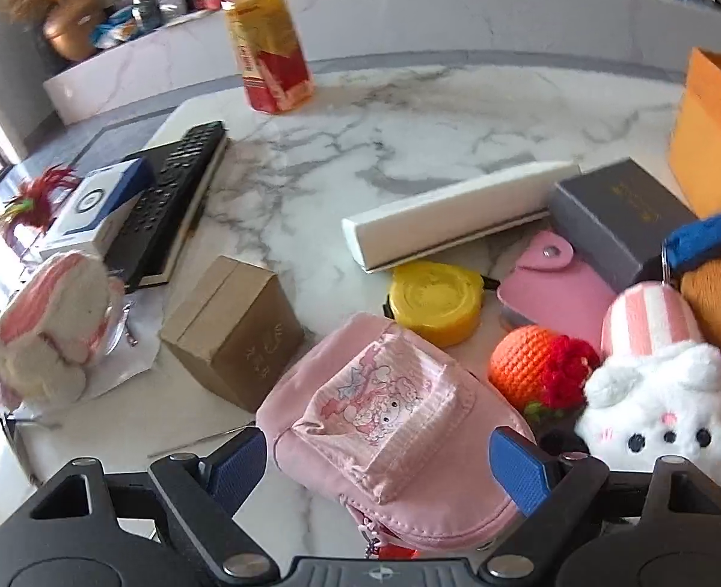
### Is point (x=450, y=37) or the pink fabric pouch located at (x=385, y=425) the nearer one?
pink fabric pouch located at (x=385, y=425)

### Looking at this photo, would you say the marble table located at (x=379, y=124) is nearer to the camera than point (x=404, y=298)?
no

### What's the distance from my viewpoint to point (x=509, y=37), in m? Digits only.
1.370

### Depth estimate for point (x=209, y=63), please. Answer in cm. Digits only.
149.6

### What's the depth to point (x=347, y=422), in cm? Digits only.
18.1

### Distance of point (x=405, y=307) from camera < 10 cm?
no

